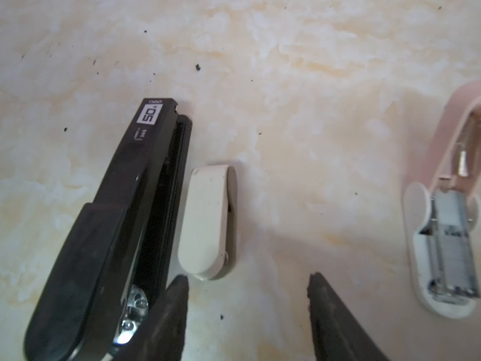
Increasing the gripper's distance from the pink stapler at (447, 197) requires a lateral move to the left.
To align with the gripper, the small white stapler at (205, 223) must be shifted in the image frame to the right.
